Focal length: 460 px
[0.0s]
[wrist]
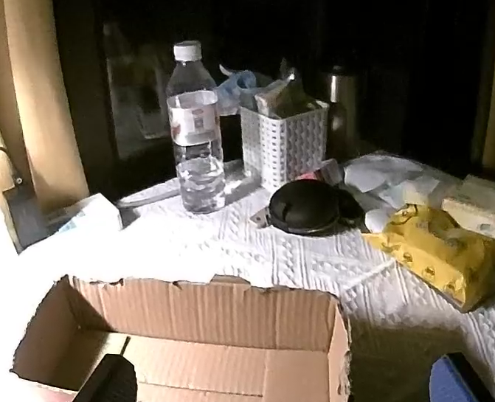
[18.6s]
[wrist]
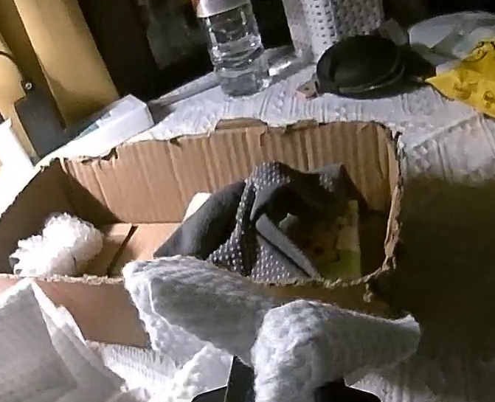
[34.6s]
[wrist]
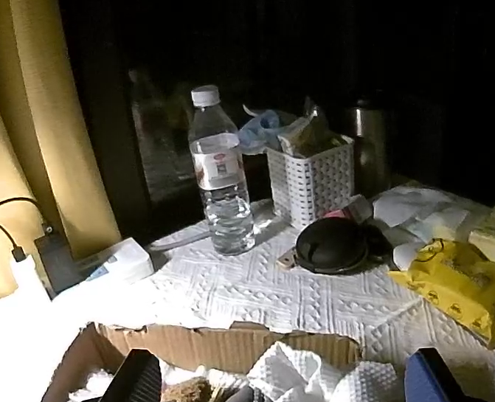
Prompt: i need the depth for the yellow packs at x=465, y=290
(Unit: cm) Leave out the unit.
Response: 41

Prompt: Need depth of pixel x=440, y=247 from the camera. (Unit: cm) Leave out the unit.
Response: 47

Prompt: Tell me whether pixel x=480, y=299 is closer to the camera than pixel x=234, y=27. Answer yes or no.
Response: Yes

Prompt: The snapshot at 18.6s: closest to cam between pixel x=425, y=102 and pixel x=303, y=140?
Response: pixel x=303, y=140

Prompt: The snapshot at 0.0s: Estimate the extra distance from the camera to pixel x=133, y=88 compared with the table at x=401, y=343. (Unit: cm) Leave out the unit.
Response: 24

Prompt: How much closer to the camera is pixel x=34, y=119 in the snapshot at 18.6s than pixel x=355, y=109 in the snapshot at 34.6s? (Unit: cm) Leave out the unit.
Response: 20

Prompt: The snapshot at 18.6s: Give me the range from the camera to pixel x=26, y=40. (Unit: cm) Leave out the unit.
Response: 45

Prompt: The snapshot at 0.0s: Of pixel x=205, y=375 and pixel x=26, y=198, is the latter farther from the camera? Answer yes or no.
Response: Yes

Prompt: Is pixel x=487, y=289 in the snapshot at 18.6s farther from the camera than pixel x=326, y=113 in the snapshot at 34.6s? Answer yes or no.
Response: No

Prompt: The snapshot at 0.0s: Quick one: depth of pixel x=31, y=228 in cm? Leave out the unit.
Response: 51

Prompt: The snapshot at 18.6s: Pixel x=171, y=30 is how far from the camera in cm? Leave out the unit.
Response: 61

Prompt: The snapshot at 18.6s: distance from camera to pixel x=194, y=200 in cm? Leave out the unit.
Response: 31

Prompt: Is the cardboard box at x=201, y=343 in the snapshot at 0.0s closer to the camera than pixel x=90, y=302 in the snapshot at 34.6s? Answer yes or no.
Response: Yes

